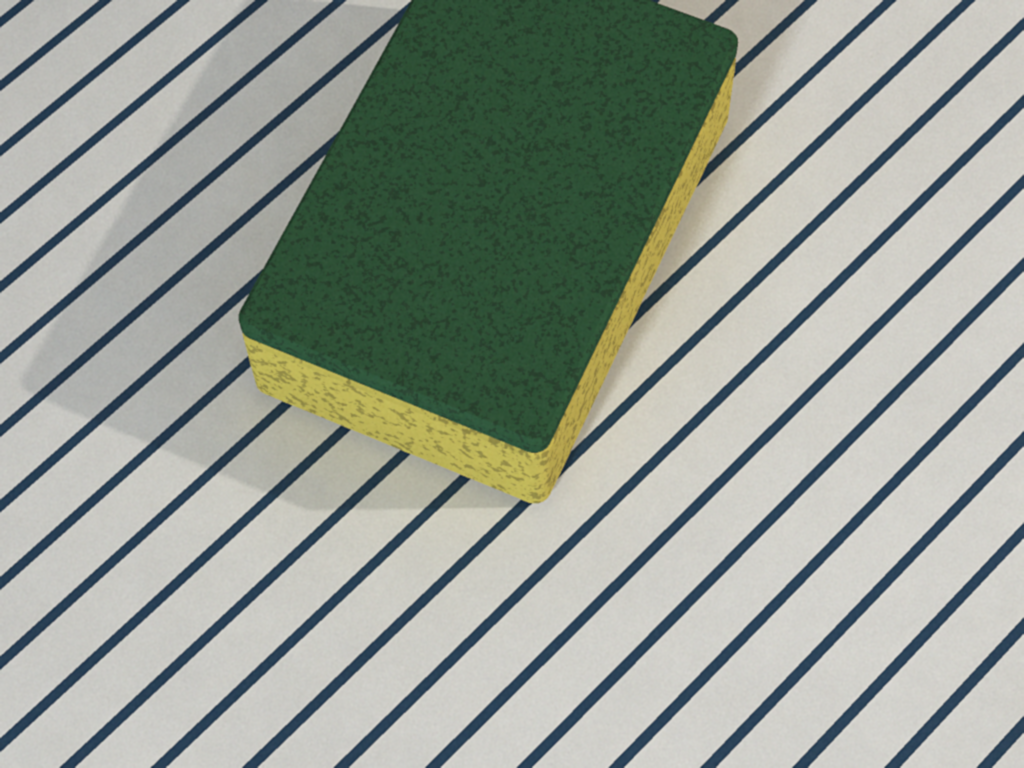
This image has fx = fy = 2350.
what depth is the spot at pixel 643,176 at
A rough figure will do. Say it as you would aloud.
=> Four hundred ninety-eight millimetres.
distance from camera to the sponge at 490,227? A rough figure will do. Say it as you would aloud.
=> Four hundred ninety-three millimetres.
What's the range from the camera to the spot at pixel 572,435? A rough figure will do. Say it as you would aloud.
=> Five hundred one millimetres.
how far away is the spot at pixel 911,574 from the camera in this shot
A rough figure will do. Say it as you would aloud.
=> Four hundred ninety-six millimetres.
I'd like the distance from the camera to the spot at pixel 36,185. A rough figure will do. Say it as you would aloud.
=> Five hundred thirty-nine millimetres.
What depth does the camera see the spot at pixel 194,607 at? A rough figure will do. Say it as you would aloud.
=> Four hundred ninety-six millimetres.
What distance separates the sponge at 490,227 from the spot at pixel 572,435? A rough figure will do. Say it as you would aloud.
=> Forty-eight millimetres.
